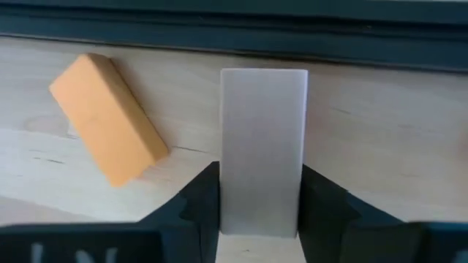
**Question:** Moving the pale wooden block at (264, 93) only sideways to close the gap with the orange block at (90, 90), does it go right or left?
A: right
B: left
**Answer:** B

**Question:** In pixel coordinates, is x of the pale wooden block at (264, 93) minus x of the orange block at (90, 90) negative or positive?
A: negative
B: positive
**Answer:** B

